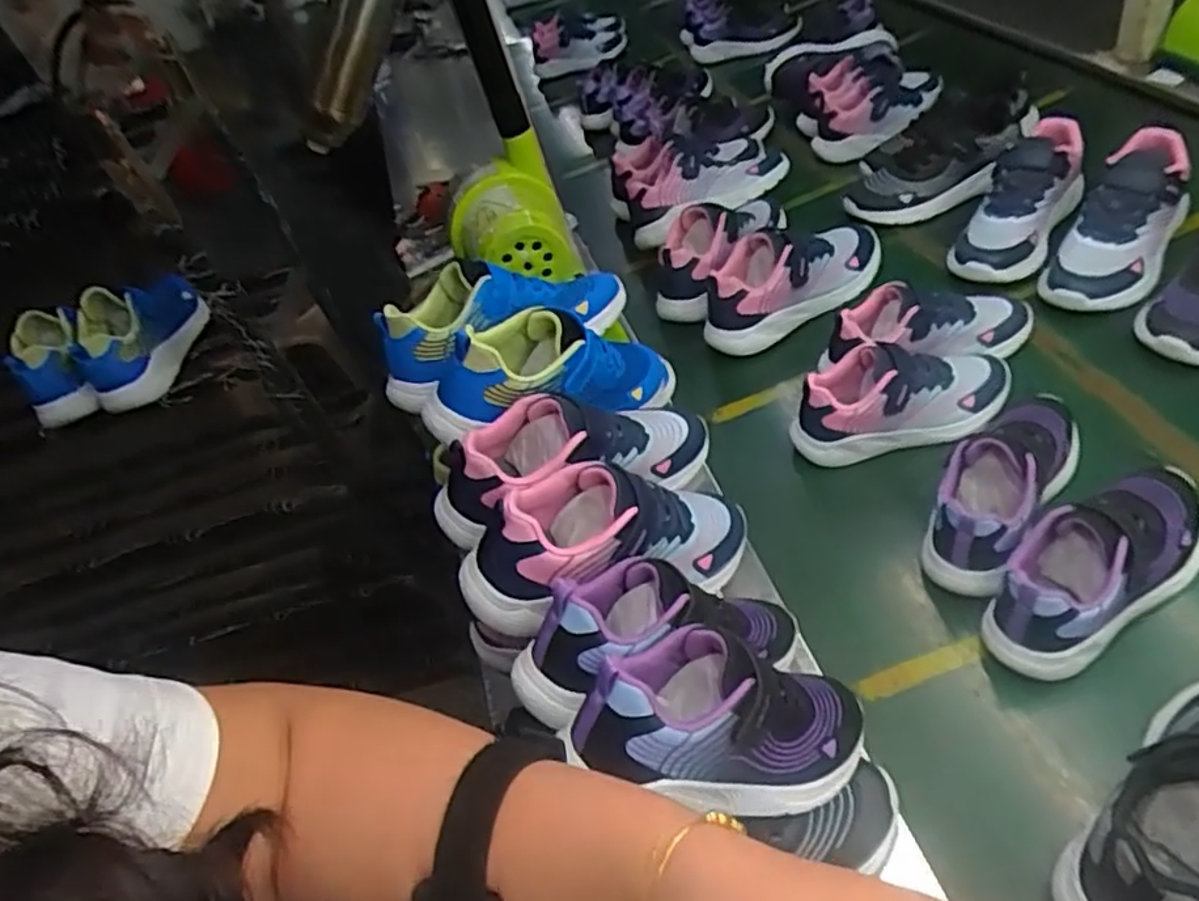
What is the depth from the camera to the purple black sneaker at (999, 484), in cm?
64.7
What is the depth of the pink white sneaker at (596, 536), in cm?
57.9
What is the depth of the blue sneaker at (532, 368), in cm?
71.8
